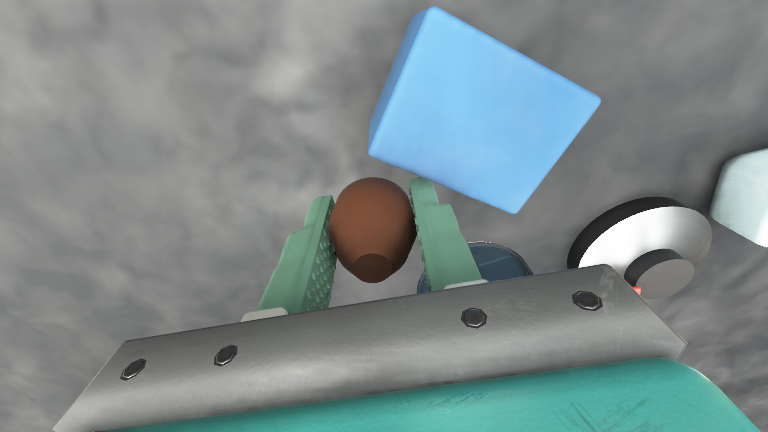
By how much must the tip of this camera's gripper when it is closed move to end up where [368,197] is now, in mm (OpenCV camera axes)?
(-1, -1, -34)

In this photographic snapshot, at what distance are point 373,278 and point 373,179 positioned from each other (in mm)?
44

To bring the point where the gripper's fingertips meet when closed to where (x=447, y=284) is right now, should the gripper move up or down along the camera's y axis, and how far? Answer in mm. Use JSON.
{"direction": "down", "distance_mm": 25}

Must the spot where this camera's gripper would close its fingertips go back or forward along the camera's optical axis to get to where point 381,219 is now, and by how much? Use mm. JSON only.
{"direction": "back", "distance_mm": 41}

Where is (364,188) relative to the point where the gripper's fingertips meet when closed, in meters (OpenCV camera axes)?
(-0.003, -0.005, -0.029)

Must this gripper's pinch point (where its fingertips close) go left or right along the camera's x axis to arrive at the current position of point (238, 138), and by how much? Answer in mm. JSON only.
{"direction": "left", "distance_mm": 82}

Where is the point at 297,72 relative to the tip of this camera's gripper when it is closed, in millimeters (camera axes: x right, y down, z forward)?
(-42, -71, 11)

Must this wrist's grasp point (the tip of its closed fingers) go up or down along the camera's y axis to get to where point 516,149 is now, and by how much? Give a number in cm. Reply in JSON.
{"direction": "up", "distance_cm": 2.3}

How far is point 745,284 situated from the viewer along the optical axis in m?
0.25

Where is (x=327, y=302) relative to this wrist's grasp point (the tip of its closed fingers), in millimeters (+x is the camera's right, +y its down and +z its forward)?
(-15, 37, -42)

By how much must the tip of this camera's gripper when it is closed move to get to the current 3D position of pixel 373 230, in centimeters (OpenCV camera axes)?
(0.1, 1.1, -4.3)

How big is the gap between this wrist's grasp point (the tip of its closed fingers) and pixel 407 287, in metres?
0.12

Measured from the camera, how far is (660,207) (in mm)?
196

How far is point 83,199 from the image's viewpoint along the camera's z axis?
0.20 meters

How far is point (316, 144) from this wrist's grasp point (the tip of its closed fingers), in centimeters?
6.1

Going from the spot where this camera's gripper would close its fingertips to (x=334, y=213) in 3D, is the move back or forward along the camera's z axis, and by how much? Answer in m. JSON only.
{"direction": "back", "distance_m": 0.030}

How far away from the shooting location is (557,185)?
20.2 cm

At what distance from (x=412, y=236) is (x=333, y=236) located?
3.2 centimetres

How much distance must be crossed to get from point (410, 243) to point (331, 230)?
32 millimetres

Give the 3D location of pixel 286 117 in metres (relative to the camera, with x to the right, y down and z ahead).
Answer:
(-0.056, -0.057, 0.176)
